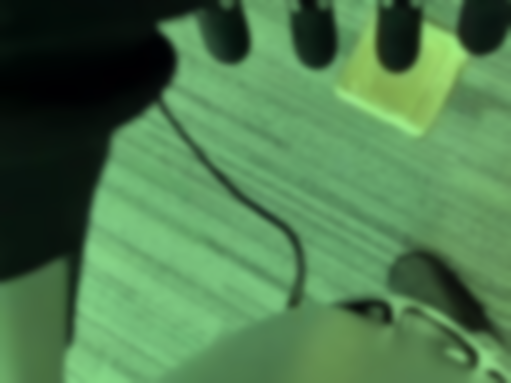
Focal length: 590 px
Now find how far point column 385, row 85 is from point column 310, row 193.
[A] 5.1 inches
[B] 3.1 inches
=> A
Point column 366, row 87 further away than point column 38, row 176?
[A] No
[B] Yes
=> B
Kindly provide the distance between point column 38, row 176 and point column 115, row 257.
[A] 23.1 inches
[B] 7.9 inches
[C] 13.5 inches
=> A
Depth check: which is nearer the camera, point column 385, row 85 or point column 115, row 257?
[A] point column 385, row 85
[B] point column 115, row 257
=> A
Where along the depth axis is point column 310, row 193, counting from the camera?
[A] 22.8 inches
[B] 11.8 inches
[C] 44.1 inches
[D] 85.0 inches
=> A
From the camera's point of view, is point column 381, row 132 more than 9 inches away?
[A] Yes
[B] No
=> A
